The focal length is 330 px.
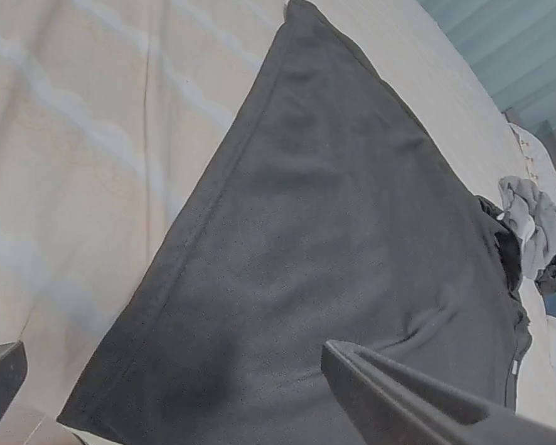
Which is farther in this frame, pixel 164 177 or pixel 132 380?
pixel 164 177

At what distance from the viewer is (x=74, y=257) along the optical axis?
122 millimetres

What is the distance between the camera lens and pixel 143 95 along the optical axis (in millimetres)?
167

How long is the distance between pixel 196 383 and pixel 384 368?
95 millimetres

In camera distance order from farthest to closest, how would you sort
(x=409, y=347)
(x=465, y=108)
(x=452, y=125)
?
(x=465, y=108), (x=452, y=125), (x=409, y=347)

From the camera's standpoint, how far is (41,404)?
11.0 cm

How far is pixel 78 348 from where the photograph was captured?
11.8 centimetres

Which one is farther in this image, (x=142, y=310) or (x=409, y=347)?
(x=409, y=347)

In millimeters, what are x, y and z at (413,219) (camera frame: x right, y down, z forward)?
(132, -1, 320)

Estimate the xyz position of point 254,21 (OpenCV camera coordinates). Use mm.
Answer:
(-12, -183, 268)

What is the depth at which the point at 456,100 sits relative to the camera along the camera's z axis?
0.701 meters

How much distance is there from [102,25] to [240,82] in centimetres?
10.6

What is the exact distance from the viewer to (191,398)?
14.0 centimetres

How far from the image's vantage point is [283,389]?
0.172 meters

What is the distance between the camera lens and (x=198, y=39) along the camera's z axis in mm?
212

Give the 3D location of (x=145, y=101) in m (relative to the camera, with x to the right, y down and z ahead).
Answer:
(-0.073, -0.069, 0.166)

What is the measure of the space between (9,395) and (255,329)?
0.119 meters

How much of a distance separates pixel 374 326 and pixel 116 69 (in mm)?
240

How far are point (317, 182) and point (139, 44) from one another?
6.05 inches

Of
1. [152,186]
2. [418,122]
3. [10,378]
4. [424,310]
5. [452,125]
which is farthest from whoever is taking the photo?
[452,125]

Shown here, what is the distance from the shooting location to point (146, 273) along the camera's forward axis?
0.141 meters

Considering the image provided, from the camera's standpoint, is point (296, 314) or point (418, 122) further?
point (418, 122)

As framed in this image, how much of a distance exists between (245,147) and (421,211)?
0.218 meters
